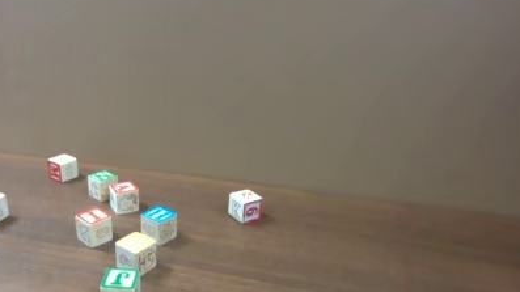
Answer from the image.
<question>Turn the picture a quarter turn counterclockwise: would the yellow-faced cube at (136, 246) be below or above the red-faced cube at (244, 200)?</question>
<answer>below</answer>
<question>Working right-to-left across the frame, which of the red-faced cube at (244, 200) and the yellow-faced cube at (136, 246) gets handled last, the red-faced cube at (244, 200) or the yellow-faced cube at (136, 246)?</question>
<answer>the yellow-faced cube</answer>
<question>If you cropped rows off the top of the photo one at a time, which of the red-faced cube at (244, 200) or the yellow-faced cube at (136, 246) would disappear first?</question>
<answer>the red-faced cube</answer>
